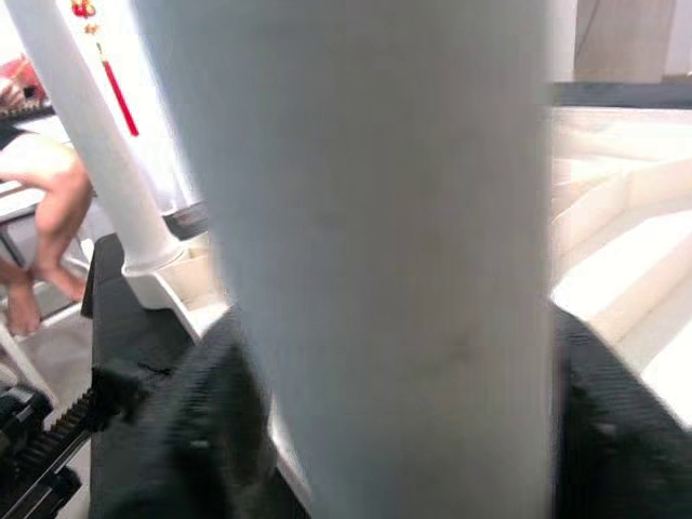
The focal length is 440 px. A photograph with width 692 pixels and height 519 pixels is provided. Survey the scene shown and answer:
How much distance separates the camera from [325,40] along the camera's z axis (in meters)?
0.040

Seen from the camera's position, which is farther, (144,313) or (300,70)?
(144,313)

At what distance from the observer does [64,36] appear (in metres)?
0.306

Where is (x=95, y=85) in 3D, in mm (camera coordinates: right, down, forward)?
(-189, -127, 328)

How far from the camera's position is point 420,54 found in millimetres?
40

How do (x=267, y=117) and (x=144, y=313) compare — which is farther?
(x=144, y=313)

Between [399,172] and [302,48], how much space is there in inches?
0.59

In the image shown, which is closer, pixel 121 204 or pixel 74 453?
pixel 74 453

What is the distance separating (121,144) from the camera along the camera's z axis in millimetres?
344

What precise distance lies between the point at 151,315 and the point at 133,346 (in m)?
0.039

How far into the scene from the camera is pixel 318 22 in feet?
0.130

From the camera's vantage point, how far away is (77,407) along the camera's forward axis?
0.189 metres

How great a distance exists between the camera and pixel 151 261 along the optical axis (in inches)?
14.04

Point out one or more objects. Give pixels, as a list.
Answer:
- red hanging ornament (121, 102)

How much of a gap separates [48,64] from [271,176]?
13.81 inches

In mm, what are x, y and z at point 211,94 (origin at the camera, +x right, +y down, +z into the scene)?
(-14, -17, 46)

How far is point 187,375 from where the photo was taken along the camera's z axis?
0.068 metres

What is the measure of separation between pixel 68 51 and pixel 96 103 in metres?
0.037
